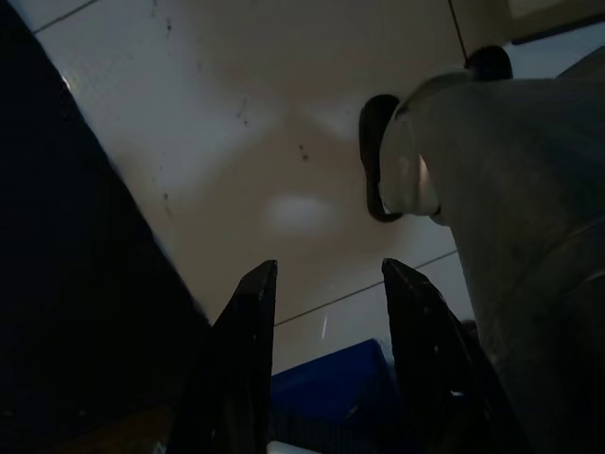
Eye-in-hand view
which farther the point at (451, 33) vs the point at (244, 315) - the point at (451, 33)
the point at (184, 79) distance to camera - 0.530 meters
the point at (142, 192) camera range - 0.572 meters
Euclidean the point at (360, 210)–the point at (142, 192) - 0.326 meters
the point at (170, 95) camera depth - 0.535 meters
